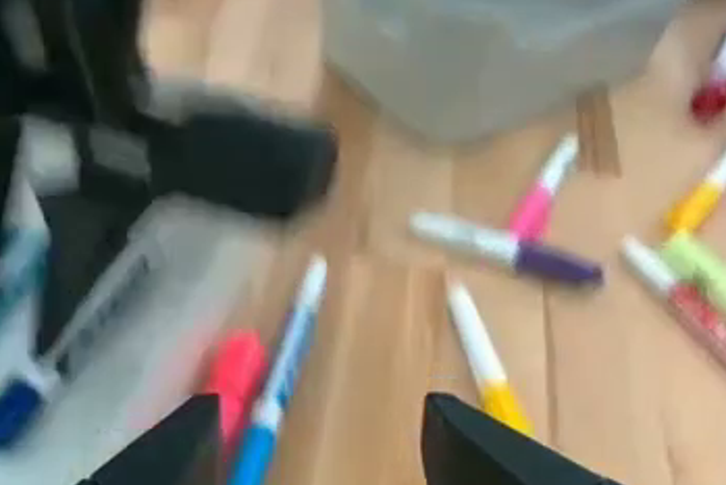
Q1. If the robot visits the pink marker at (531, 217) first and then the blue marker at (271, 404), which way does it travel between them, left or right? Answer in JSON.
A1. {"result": "left"}

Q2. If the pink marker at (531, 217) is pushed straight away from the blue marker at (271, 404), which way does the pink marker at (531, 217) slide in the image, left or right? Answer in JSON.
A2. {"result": "right"}

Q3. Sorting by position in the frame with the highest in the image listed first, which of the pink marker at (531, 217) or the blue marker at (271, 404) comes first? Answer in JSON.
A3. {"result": "the pink marker"}

